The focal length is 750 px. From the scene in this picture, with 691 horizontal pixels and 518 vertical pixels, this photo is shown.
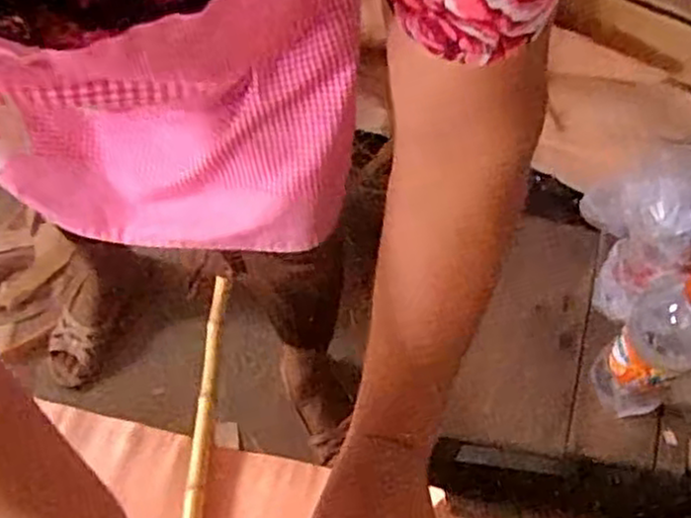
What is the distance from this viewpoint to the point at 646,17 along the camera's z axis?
85.0 centimetres

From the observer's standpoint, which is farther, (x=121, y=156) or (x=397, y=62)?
(x=121, y=156)

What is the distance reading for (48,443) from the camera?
0.35 metres

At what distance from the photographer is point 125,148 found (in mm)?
753

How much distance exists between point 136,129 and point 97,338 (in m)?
0.55

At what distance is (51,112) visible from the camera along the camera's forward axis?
72.9 cm

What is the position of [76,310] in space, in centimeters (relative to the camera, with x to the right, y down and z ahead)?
(-42.8, 8.5, 120.2)

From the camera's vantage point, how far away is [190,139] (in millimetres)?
737

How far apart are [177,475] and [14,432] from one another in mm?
340

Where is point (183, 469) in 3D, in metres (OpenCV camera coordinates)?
(-0.146, 0.190, 0.665)

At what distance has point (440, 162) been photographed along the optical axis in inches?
16.40

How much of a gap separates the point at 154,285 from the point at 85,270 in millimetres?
108

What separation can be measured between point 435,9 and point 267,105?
33.5cm

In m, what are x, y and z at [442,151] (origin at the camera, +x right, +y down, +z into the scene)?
(0.054, -0.058, 0.415)

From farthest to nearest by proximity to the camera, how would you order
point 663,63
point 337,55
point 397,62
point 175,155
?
1. point 663,63
2. point 175,155
3. point 337,55
4. point 397,62

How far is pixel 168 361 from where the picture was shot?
1218 millimetres

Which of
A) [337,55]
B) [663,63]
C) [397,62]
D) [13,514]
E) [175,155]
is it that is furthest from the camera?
[663,63]

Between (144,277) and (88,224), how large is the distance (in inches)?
18.13

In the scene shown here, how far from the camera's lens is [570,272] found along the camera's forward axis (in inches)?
35.45

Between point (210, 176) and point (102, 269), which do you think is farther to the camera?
point (102, 269)

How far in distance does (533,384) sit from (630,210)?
0.24m

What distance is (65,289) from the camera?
121.0 cm

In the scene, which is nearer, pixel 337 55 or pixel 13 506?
pixel 13 506
